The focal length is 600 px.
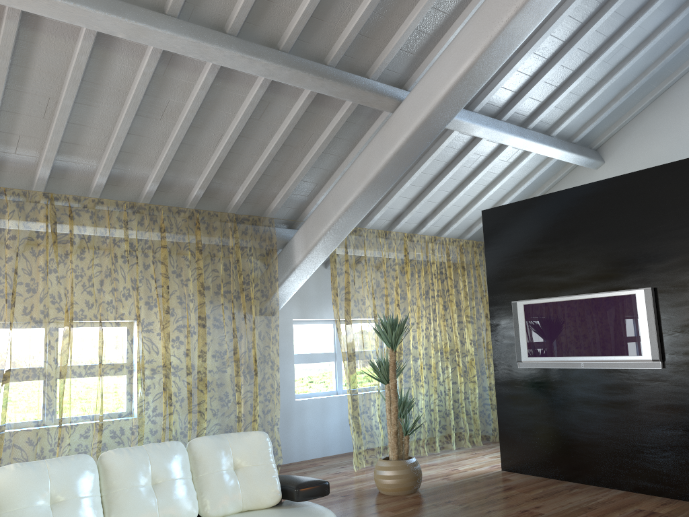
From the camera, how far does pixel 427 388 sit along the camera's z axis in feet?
42.4

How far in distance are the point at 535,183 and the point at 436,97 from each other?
323cm

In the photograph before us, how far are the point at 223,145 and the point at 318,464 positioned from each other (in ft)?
11.9

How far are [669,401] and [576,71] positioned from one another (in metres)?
3.14

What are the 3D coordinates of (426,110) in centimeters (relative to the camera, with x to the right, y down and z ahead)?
(64, -116, 468)

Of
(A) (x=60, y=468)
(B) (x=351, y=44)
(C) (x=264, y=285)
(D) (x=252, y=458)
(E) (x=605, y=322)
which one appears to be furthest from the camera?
(C) (x=264, y=285)

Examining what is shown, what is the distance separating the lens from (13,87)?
3.99m

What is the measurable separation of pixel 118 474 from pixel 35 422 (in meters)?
7.32

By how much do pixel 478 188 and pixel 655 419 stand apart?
10.6ft

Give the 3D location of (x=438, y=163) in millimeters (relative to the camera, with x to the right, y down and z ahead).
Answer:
(997, -1004, 6336)

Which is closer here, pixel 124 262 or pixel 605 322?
pixel 605 322

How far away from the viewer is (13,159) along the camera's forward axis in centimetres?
449

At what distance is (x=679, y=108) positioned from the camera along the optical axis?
632 cm

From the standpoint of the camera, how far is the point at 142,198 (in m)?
5.23

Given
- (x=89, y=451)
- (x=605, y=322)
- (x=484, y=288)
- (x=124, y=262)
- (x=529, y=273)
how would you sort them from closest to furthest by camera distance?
(x=605, y=322) → (x=529, y=273) → (x=89, y=451) → (x=124, y=262) → (x=484, y=288)

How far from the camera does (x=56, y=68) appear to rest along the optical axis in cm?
397

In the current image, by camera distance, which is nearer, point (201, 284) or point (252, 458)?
point (252, 458)

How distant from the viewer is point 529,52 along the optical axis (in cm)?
522

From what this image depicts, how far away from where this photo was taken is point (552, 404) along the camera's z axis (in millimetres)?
5443

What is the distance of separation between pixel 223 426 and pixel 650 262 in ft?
25.8

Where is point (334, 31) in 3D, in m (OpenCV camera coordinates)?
(-0.07, -1.69, 4.44)

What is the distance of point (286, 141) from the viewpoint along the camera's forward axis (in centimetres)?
528
